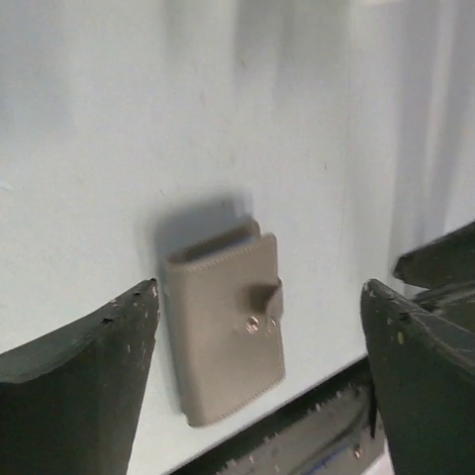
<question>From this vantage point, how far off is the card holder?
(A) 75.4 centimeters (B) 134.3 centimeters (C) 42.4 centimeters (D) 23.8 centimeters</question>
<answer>(D)</answer>
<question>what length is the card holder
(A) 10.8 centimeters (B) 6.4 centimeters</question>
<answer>(A)</answer>
